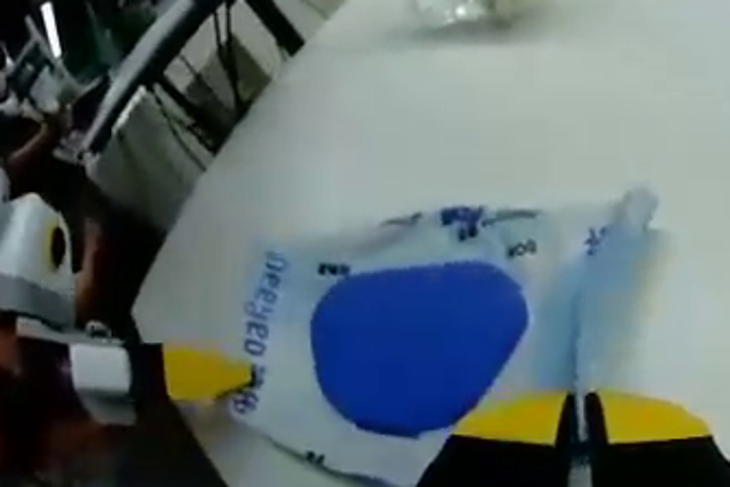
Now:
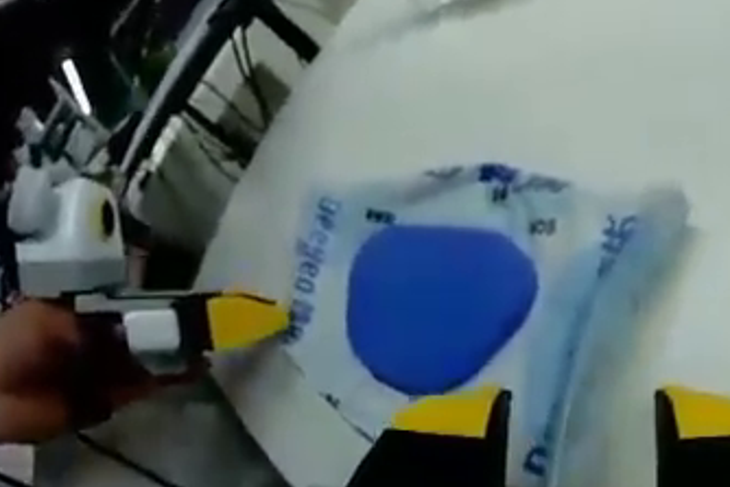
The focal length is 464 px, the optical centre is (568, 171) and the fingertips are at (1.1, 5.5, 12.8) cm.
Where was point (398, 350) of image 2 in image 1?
[377, 395]
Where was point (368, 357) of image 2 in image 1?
[343, 405]
